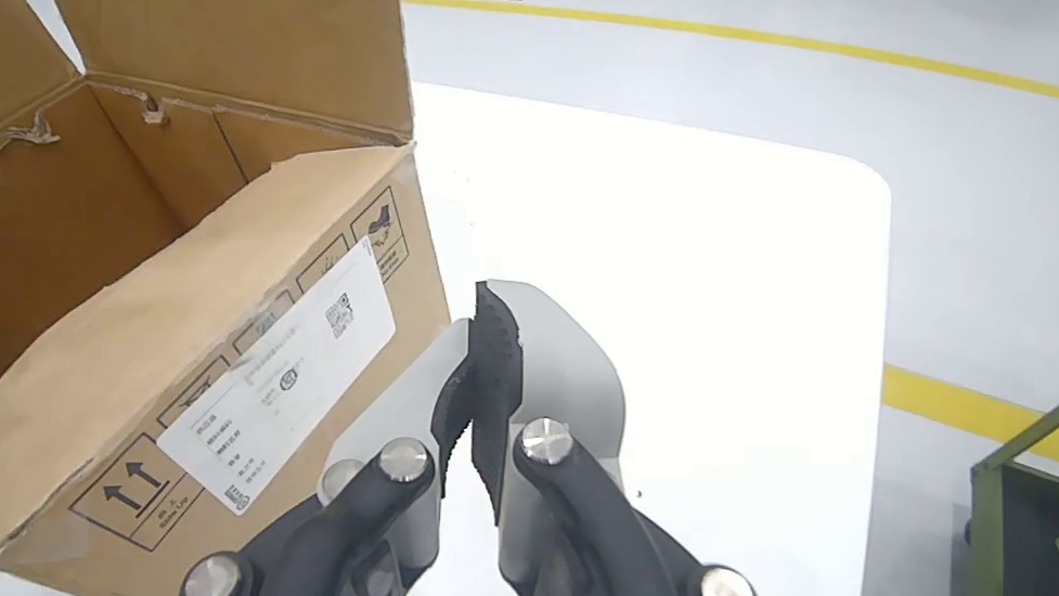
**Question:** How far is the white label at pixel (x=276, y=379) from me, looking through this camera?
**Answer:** About 23.7 cm.

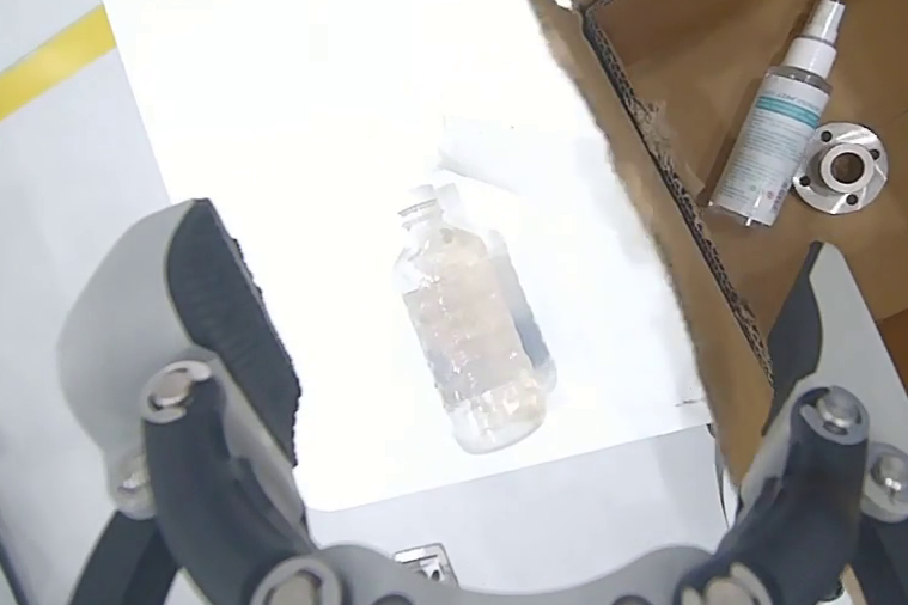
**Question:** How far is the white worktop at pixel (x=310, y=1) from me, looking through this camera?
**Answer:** About 40.7 cm.

